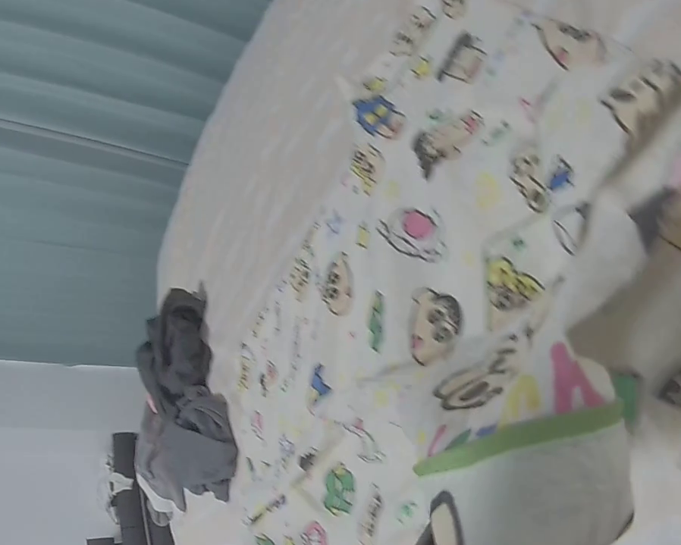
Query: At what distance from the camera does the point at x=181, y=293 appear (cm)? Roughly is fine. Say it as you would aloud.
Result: Eighty-four centimetres
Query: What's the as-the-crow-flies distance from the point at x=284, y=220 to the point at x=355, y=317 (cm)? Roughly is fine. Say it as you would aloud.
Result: Twenty-two centimetres
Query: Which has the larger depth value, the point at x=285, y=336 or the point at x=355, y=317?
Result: The point at x=285, y=336
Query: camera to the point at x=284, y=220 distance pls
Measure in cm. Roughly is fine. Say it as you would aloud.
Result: Fifty-two centimetres
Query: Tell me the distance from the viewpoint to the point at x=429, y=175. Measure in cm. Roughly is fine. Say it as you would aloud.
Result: Twenty-eight centimetres
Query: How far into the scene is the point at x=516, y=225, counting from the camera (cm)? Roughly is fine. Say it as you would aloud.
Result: Twenty-one centimetres
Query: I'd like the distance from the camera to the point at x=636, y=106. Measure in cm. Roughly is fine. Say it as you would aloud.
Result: Thirteen centimetres
